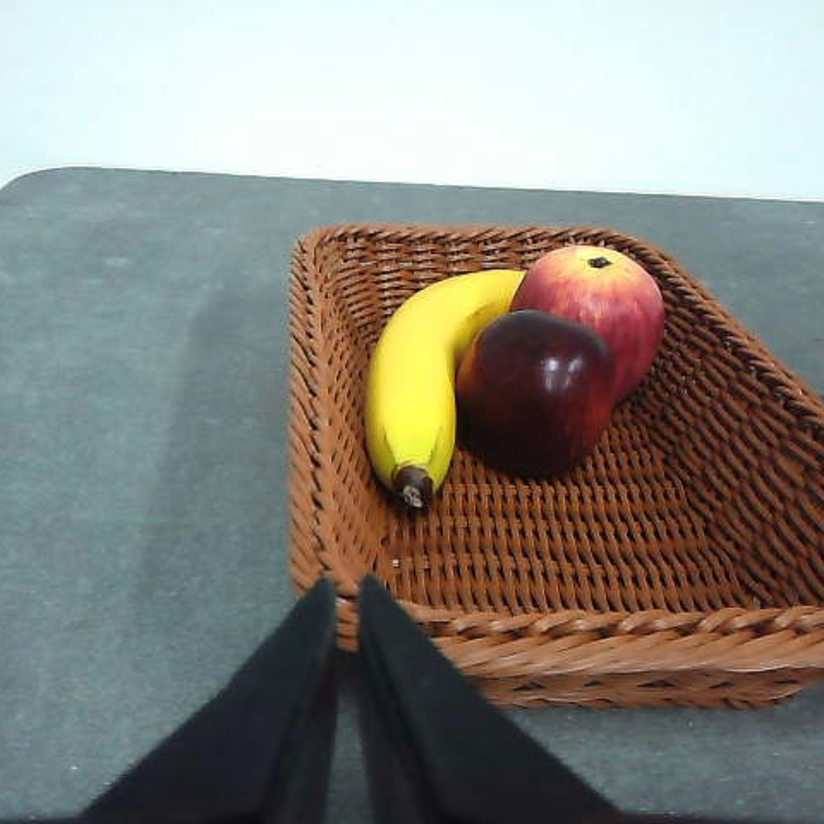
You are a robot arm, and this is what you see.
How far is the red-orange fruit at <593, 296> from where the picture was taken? About 33.6 centimeters
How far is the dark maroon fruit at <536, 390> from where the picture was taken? About 29.9 centimeters
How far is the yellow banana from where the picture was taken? About 31.4 centimeters
